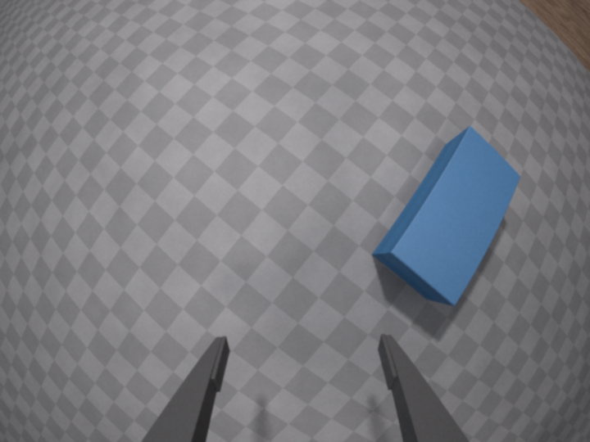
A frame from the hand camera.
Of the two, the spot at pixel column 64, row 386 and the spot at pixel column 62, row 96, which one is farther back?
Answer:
The spot at pixel column 62, row 96.
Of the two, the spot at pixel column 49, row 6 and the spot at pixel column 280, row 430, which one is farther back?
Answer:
The spot at pixel column 49, row 6.
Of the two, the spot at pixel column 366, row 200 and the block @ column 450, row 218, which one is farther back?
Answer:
The spot at pixel column 366, row 200.
